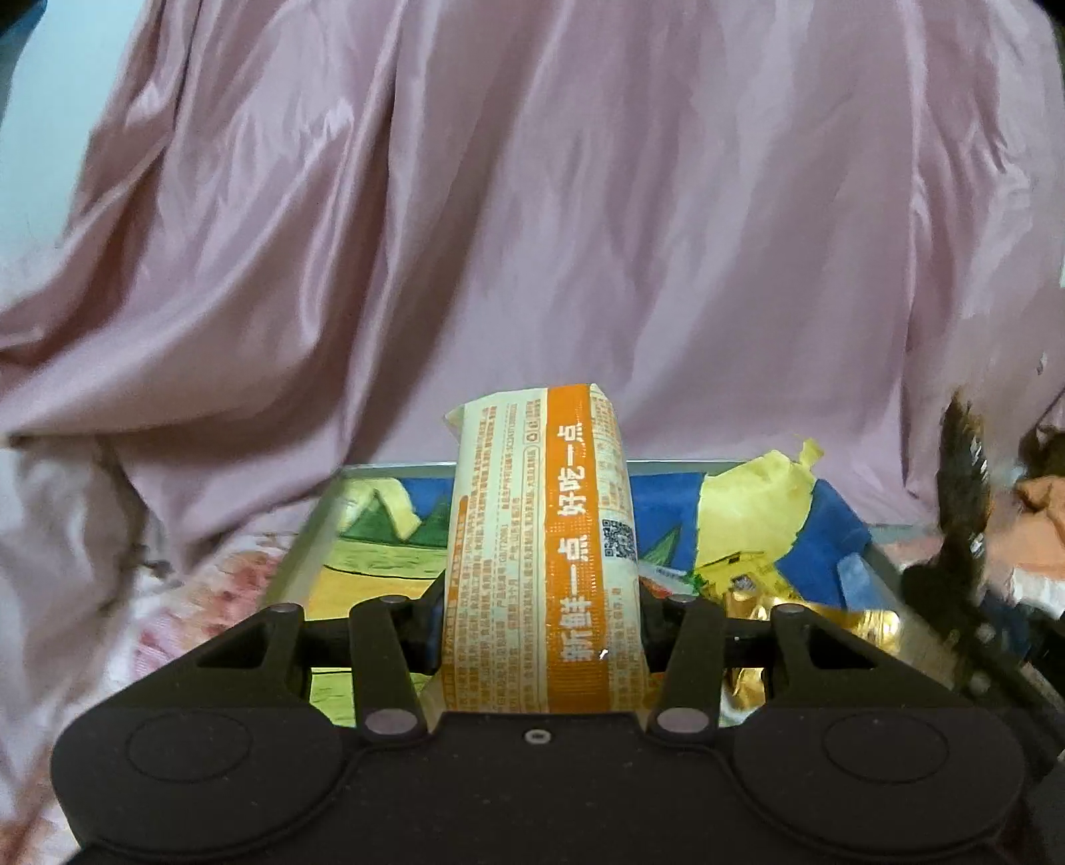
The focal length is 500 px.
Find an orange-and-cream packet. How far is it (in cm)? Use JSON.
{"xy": [541, 602], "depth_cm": 11.0}
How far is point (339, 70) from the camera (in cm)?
30.7
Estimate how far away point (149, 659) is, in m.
0.234
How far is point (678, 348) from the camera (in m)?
0.432
